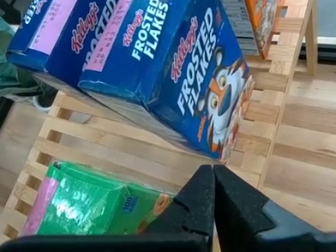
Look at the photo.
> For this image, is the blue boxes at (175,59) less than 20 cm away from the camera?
yes
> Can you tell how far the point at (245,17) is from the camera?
18.5 cm
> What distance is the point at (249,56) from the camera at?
22.9 cm
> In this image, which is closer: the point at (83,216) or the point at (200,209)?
the point at (200,209)
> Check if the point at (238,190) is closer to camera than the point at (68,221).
yes
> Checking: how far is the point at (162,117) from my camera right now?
12.8 cm
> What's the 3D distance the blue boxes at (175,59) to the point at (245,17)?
8.8 cm
